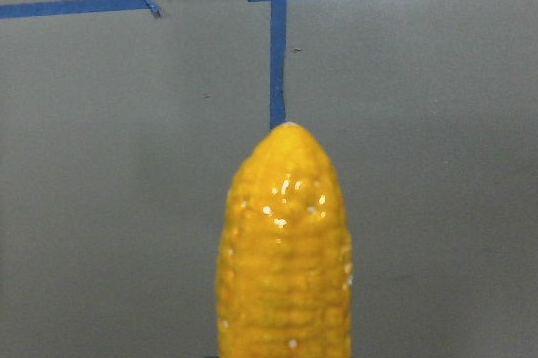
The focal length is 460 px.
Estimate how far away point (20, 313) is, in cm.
30.9
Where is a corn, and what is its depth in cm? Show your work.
Pixel: (284, 262)
Endpoints: (219, 250), (351, 250)
Size in pixels = 351 - 219 = 132 px
True size ≈ 3.8 cm
Depth = focal length * true size / size in pixels = 460 * 3.8 / 132 = 13.2 cm
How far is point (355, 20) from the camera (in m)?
0.282
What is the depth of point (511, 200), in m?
0.257
